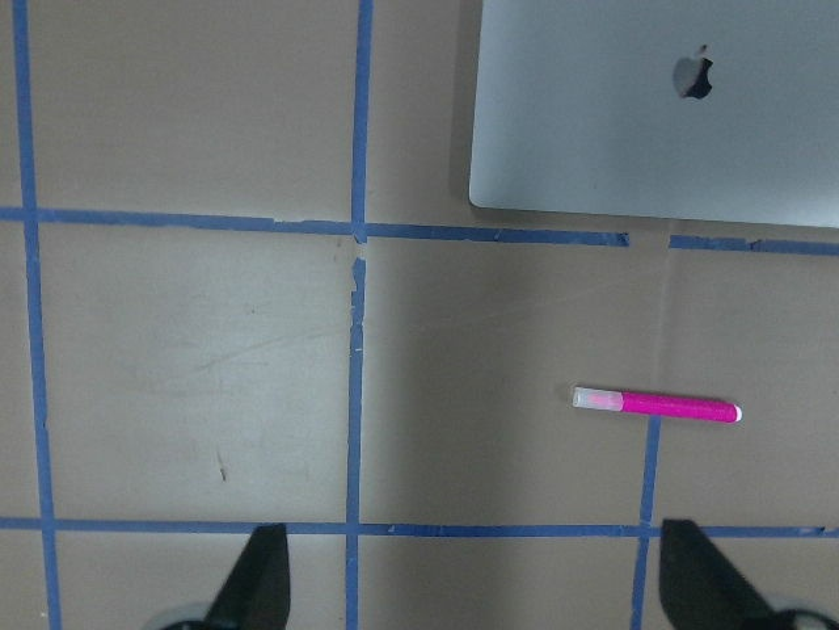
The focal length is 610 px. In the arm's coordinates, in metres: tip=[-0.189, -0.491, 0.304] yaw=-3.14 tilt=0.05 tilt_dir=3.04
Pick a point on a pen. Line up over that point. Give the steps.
Pen: at (657, 406)
Where the gripper would land: (422, 344)
Offset right in the image ≈ 0.183 m
Offset up in the image ≈ -0.052 m
Image right, in the arm's axes = (cos(yaw), sin(yaw)) = (cos(-3.14), sin(-3.14)) = (-1.000, -0.002)
Image up, in the arm's axes = (-sin(yaw), cos(yaw)) = (0.002, -1.000)
Move = offset right × image right + offset up × image up = 0.183 × (-1.000, -0.002) + (-0.052) × (0.002, -1.000) = (-0.183, 0.052) m
New position = tip + move = (-0.189, -0.491) + (-0.183, 0.052) = (-0.372, -0.439) m
Distance to move = √((-0.183)² + 0.052²) = 0.190 m
Lined up before the move (within 0.02 m)? 0.190 ≥ 0.02, so no
